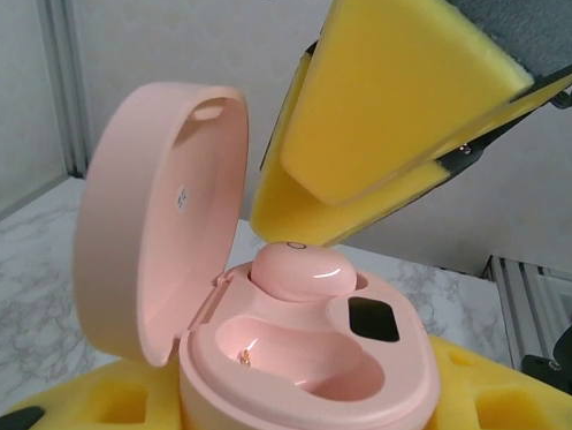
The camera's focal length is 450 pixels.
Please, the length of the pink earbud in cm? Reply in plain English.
About 2.1 centimetres, I think.

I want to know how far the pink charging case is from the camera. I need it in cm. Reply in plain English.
Around 5.2 centimetres.

